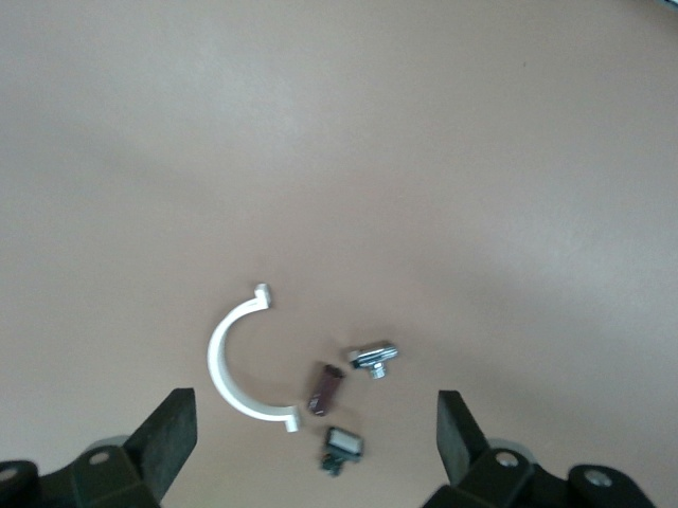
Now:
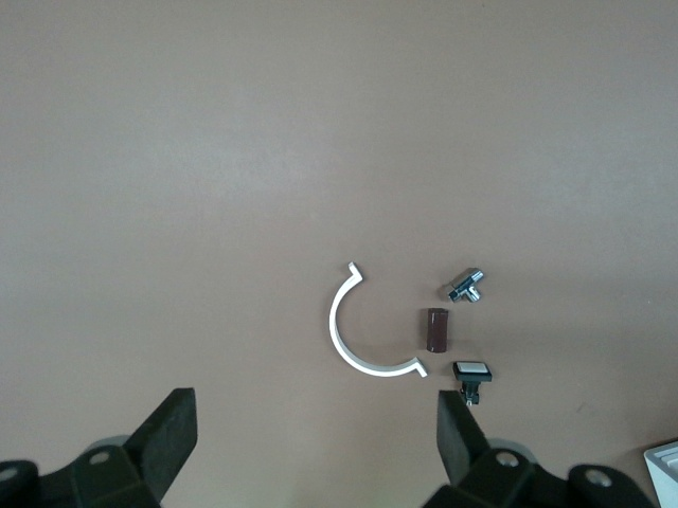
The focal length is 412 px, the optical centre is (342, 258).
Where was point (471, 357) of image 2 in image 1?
[351, 428]
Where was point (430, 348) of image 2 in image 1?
[312, 404]
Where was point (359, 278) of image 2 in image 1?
[265, 305]
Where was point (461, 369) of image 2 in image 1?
[332, 440]
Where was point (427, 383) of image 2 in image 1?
[292, 438]
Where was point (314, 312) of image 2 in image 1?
[203, 318]
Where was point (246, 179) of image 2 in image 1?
[182, 142]
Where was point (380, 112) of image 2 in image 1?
[362, 134]
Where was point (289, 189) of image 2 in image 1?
[226, 175]
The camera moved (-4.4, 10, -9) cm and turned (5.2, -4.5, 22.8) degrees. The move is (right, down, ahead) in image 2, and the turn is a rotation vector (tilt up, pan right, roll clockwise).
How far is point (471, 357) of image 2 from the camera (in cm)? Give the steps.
Same point in image 1: (351, 428)
Lens distortion: small
Corrected for the turn = (351, 428) rotated by (-5.2, 4.5, -22.8) degrees = (460, 450)
Shift in y = 450 - 357 = 93 px
Pixels from centre = 450 - 258 = 192 px
Depth = (focal length · move down - pixels from centre · move ahead) / shift = (412 · 10 - 192 · (-9)) / 93 = (4120 - (-1728)) / 93 = 5848 / 93 = 62.9 cm
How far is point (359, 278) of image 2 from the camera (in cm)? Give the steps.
Same point in image 1: (265, 305)
Lens distortion: small
Corrected for the turn = (265, 305) rotated by (-5.2, 4.5, -22.8) degrees = (328, 362)
Shift in y = 362 - 278 = 84 px
Pixels from centre = 362 - 258 = 104 px
Depth = (focal length · move down - pixels from centre · move ahead) / shift = (412 · 10 - 104 · (-9)) / 84 = (4120 - (-936)) / 84 = 5056 / 84 = 60.2 cm
